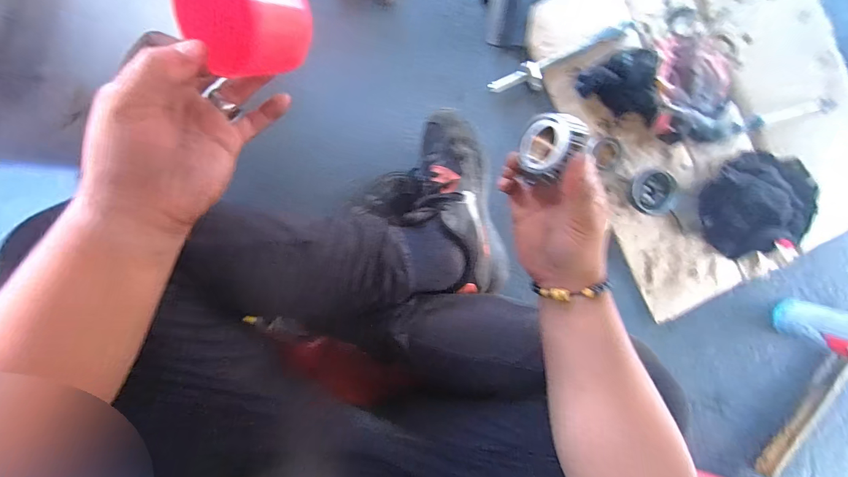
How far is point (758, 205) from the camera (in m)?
0.572
